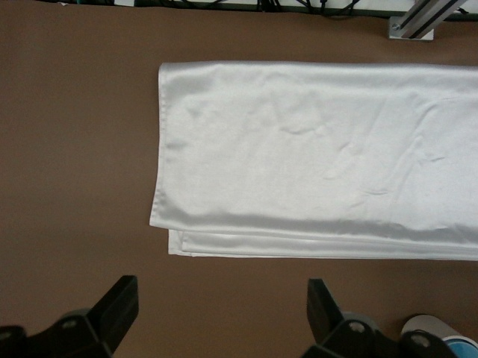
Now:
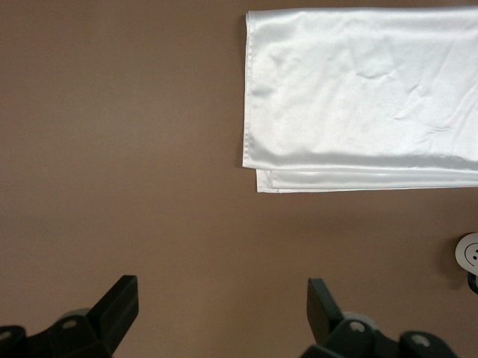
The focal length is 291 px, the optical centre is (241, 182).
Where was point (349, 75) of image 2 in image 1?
[272, 130]
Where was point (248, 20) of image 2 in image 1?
[160, 72]
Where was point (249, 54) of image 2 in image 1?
[162, 105]
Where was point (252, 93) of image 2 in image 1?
[166, 146]
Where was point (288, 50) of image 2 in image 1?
[206, 102]
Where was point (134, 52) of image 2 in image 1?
[48, 101]
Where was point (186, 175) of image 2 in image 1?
[92, 231]
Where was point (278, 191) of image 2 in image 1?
[191, 254]
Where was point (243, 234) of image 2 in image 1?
[151, 301]
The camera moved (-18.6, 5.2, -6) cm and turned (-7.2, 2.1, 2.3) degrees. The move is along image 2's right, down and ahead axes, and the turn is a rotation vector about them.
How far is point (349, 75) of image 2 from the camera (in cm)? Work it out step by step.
Same point in image 1: (272, 130)
Lens distortion: small
Corrected for the turn = (272, 130) rotated by (7.2, -2.1, -2.3) degrees = (259, 90)
Disparity in x = 259 − 349 = -90 px
Pixels from centre = 259 − 241 = 18 px
Depth = (focal length × move right − pixels from centre × move ahead) / disparity = (291 × (-18.6) − 18 × (-6)) / (-90) = (-5412.6 − (-108)) / (-90) = -5304.6 / (-90) = 58.9 cm
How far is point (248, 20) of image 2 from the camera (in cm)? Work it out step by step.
Same point in image 1: (160, 72)
Lens distortion: small
Corrected for the turn = (160, 72) rotated by (7.2, -2.1, -2.3) degrees = (138, 30)
Disparity in x = 138 − 248 = -110 px
Pixels from centre = 138 − 241 = -103 px
Depth = (focal length × move right − pixels from centre × move ahead) / disparity = (291 × (-18.6) − (-103) × (-6)) / (-110) = (-5412.6 − 618) / (-110) = -6030.6 / (-110) = 54.8 cm
